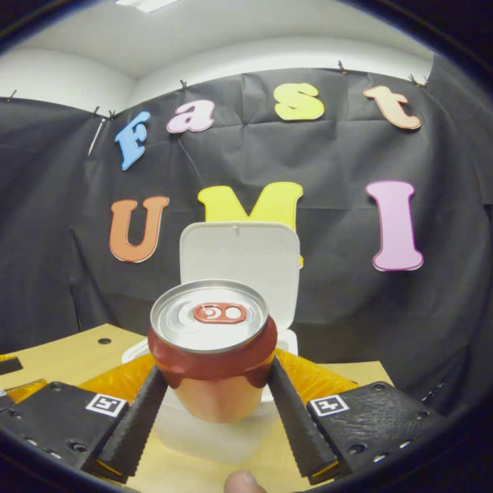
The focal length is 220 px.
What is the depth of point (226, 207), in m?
0.72
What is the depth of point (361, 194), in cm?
54.3
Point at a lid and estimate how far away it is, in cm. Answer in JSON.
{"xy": [246, 250], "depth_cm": 33.8}
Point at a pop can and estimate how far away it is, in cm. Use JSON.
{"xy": [213, 334], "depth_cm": 9.1}
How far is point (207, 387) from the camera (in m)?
0.09
